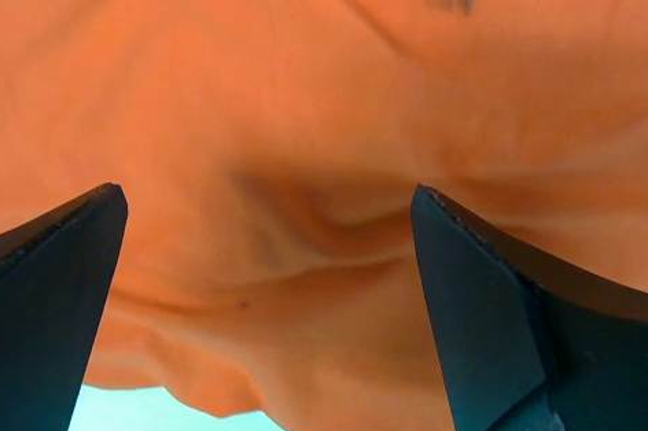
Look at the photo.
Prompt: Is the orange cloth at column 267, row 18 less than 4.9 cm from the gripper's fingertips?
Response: no

